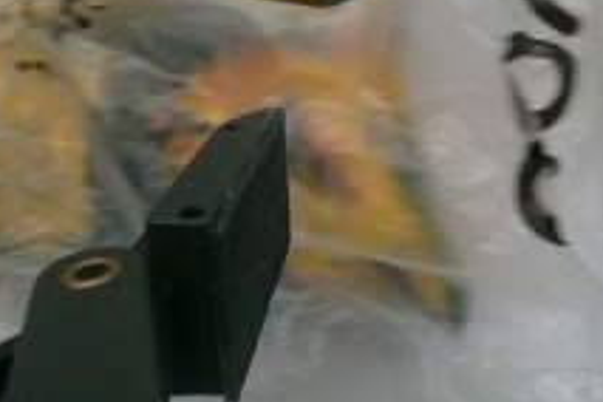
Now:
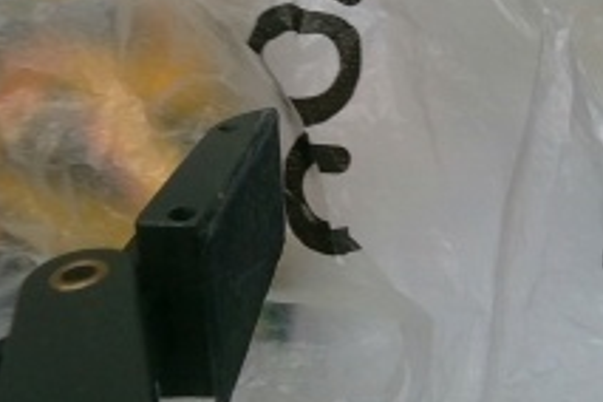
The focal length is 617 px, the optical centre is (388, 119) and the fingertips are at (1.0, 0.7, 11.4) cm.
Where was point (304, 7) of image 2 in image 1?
[532, 35]
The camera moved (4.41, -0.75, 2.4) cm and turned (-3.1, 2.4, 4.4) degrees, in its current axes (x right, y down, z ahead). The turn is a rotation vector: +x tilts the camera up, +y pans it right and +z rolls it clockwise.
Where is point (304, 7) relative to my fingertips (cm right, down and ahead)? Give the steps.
Match in image 1: (532, 35)
Lens distortion: small
With the camera's turn undone = (532, 35) rotated by (3.1, -2.4, -4.4) degrees = (498, -8)
Parallax in x = 498 - 304 = 194 px
Pixels from centre = 498 - 388 = 110 px
Depth = (focal length * move right - pixels from centre * move ahead) / parallax = (617 * 4.41 - 110 * 2.4) / 194 = (2720.97 - 264) / 194 = 2456.97 / 194 = 12.7 cm
Right of the camera = (x - centre x) * depth / focal length = (304 - 388) * 12.7 / 617 = -1.7 cm
Down from the camera = (y - centre y) * depth / focal length = (7 - 119) * 12.7 / 617 = -2.3 cm
Offset = (right, down, depth) - fingertips = (-1.7, -2.3, 12.7) - (1.0, 0.7, 11.4) = (-2.7, -3.0, 1.3) cm
If I closed now, would that point be between the fingertips? no
